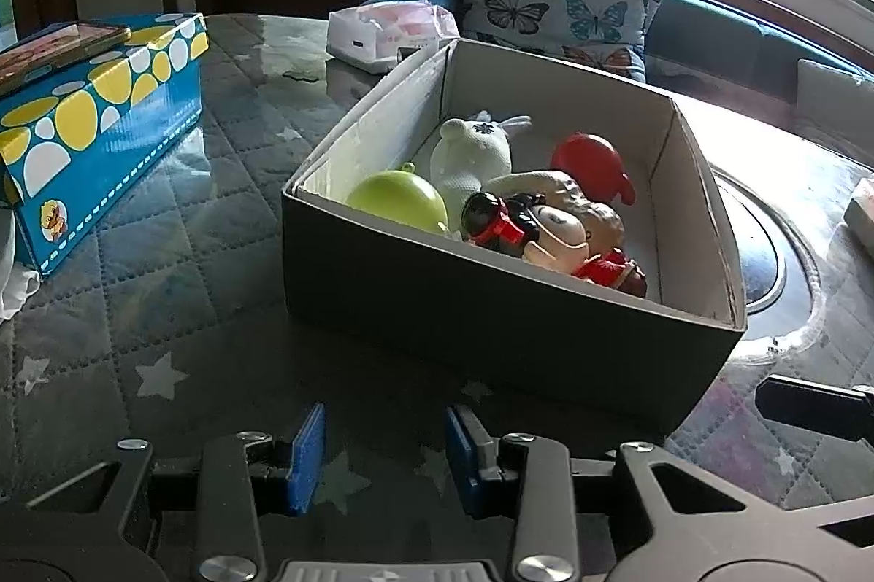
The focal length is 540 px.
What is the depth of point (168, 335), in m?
0.240
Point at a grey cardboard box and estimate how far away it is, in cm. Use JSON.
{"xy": [478, 325], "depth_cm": 20.8}
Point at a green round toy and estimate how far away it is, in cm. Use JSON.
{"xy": [398, 203], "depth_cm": 23.2}
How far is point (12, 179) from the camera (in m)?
0.208
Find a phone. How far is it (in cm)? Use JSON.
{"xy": [10, 77], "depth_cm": 24.4}
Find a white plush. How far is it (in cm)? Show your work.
Position in the image: (471, 157)
Edges: (445, 122), (498, 178)
Span in pixels = √((498 − 445)² + (178 − 122)²) = 77 px
True span ≈ 4.5 cm
Depth = focal length × true span / span in pixels = 540 × 4.5 / 77 = 31.6 cm
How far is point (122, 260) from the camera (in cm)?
27.8
